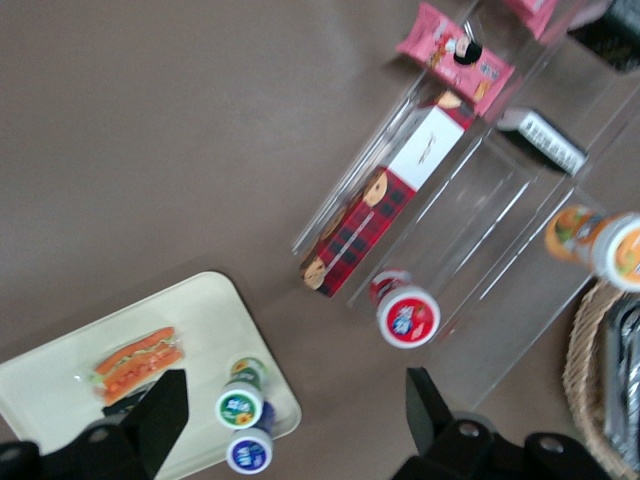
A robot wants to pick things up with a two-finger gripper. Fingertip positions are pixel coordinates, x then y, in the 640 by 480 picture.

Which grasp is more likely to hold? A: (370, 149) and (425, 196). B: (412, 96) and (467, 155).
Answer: A

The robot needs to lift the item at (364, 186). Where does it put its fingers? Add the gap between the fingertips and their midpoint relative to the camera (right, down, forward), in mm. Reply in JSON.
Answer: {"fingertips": [[356, 178], [402, 214]], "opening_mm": 64, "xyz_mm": [60, -48, 415]}

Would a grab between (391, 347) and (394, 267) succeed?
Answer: Yes

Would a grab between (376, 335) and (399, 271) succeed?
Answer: Yes

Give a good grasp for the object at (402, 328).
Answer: [[368, 326], [437, 288]]

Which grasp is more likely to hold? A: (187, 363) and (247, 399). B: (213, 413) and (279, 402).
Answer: B

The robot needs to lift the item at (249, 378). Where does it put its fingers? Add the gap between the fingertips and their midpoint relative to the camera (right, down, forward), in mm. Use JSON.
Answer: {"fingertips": [[214, 386], [271, 402]], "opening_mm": 76, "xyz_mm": [-104, 197, 491]}

